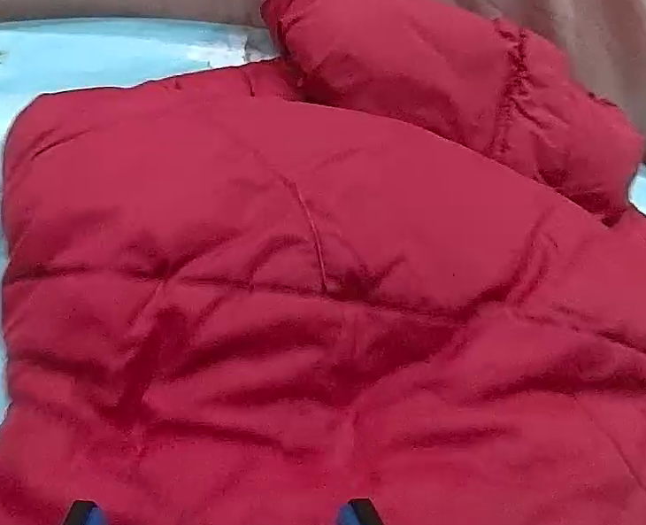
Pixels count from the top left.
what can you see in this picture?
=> red puffy jacket, light blue surface, gripper tips
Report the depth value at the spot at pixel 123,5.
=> roughly 28.4 centimeters
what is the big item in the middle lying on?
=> a light blue surface
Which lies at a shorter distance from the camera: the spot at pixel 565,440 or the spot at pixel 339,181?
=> the spot at pixel 565,440
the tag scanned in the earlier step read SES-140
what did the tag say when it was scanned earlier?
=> SES-140
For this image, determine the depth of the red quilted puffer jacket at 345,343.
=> roughly 13.1 centimeters
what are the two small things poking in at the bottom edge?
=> they look like the black and blue tips of the gripper.
